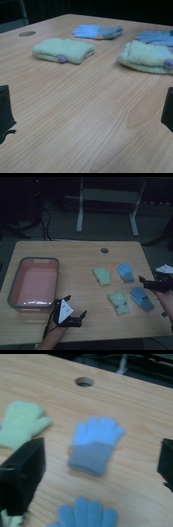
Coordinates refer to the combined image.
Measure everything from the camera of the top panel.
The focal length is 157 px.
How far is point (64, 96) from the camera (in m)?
0.207
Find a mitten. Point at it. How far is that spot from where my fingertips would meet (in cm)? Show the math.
Where the fingertips would meet: at (86, 95), depth ≈ 11.2 cm
Mitten: at (65, 50), depth ≈ 28.4 cm
Ahead = object depth - fingertip depth = 28.4 - 11.2 = 17.2 cm
Right of the fingertips ≈ -2.2 cm
Down from the fingertips ≈ -7.1 cm
Distance = sqrt(ahead^2 + right^2 + down^2) = sqrt(17.2^2 + (-2.2)^2 + (-7.1)^2) = 18.7 cm
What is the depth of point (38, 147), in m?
0.146
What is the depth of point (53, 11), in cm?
161.1
